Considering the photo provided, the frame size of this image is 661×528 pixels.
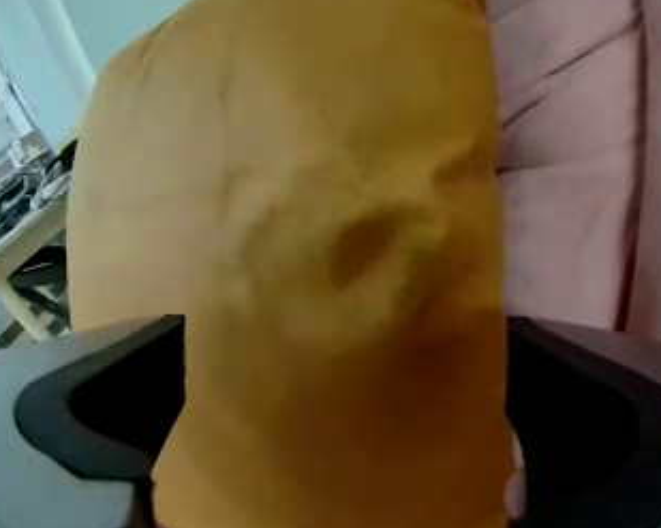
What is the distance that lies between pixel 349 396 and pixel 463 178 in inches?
3.93

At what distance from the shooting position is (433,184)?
11.6 centimetres

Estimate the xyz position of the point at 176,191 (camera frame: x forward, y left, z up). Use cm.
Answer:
(16.7, 8.5, 3.6)

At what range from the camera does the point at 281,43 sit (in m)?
0.125

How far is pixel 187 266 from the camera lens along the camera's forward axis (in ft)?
0.544

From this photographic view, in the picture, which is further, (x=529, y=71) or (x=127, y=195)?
(x=127, y=195)

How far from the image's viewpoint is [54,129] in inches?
62.07

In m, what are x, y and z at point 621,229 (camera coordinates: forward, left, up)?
(0.144, -0.161, 0.008)

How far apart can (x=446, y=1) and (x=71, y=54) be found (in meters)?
1.921

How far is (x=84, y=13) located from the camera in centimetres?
97.7

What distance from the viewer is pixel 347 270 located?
12.4cm

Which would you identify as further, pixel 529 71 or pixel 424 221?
pixel 529 71

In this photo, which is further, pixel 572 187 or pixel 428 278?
pixel 572 187

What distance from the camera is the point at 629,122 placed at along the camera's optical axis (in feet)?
0.406

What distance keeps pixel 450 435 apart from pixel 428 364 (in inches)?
1.45

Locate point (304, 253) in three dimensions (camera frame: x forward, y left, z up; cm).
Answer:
(13.0, 1.0, 0.4)

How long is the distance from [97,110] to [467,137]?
28.8cm

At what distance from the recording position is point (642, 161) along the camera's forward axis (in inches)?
4.85

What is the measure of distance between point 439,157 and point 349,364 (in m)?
0.089

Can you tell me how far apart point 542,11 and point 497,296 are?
0.528 feet

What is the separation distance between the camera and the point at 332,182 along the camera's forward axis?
120mm
